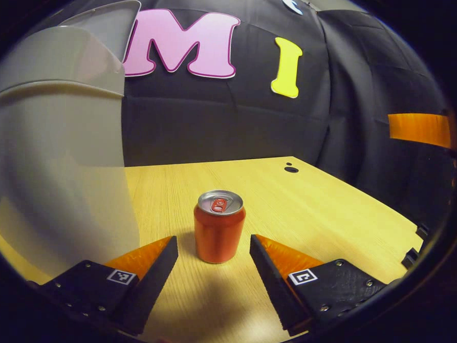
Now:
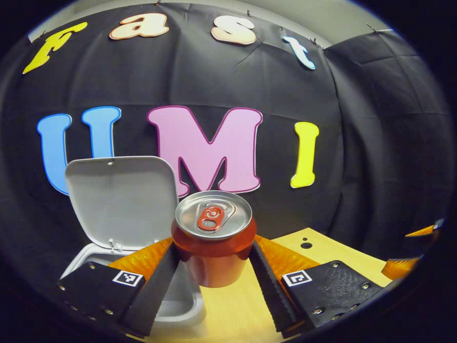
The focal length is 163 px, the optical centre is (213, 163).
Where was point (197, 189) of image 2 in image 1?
[165, 69]
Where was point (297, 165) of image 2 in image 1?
[278, 71]
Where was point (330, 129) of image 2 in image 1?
[315, 58]
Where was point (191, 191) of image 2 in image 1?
[158, 71]
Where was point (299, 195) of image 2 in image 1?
[282, 113]
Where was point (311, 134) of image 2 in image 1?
[294, 52]
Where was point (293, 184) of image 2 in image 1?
[274, 88]
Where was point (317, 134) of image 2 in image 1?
[300, 54]
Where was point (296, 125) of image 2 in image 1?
[277, 38]
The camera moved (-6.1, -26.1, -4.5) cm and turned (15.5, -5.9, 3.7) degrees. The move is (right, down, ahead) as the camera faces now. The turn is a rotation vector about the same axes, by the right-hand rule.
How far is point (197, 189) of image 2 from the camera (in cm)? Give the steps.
Match in image 1: (165, 69)
Lens distortion: too large to triangulate
Depth by eye ≈ 50.8 cm
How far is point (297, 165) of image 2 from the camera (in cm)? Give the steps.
Match in image 1: (278, 71)
Lens distortion: too large to triangulate
Depth by eye ≈ 59.3 cm
